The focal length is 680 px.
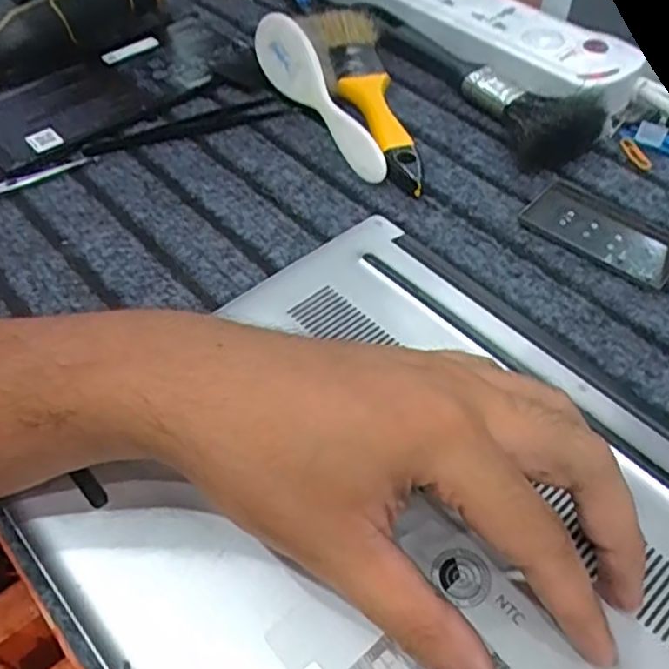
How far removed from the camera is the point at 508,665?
20.6cm

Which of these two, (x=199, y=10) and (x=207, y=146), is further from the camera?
(x=199, y=10)

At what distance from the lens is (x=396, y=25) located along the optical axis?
0.477 meters

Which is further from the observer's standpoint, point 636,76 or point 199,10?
point 199,10

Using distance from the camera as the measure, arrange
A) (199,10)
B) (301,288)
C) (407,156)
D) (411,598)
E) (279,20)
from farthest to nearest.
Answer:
1. (199,10)
2. (279,20)
3. (407,156)
4. (301,288)
5. (411,598)

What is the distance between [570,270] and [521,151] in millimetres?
84

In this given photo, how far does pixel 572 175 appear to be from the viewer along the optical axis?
39.3 cm

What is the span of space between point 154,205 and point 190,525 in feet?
0.661

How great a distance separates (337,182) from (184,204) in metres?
0.087

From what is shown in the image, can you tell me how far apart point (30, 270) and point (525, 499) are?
26.7 cm

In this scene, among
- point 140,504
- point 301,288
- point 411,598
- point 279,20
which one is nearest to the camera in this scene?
point 411,598

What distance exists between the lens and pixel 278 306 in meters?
0.298

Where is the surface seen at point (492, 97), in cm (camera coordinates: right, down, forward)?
(9.7, -14.5, 41.7)

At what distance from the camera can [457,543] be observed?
232 millimetres

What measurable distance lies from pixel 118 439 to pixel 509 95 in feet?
1.075

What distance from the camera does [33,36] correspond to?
1.514ft

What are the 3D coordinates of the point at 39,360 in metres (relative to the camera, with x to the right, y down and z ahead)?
(-0.088, 0.008, 0.203)

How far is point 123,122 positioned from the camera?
0.412 meters

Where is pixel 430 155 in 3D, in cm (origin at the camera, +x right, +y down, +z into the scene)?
(5.7, -10.7, 40.5)

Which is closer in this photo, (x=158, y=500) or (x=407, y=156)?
(x=158, y=500)

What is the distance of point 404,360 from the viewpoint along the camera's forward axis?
20.3 centimetres

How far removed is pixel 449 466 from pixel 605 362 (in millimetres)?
157

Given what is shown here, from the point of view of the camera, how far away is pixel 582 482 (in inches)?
7.81
